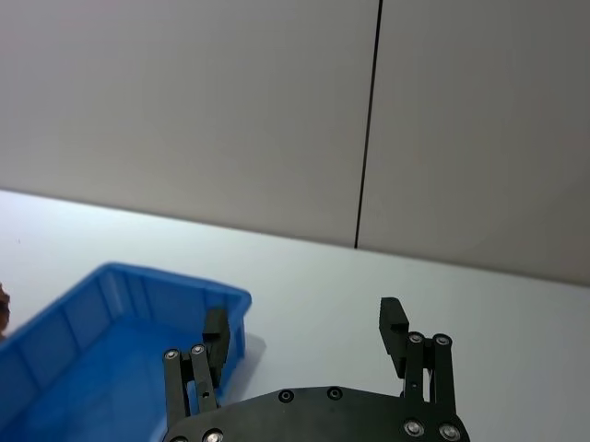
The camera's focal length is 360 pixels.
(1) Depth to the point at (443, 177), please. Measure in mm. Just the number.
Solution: 472
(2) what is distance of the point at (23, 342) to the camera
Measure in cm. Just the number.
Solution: 31.2
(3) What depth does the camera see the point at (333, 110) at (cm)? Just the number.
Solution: 47.8
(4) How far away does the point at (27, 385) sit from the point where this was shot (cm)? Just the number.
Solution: 31.9
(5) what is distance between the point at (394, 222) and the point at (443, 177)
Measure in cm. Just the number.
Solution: 9.4
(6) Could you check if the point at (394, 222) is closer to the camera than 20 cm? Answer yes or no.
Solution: No.
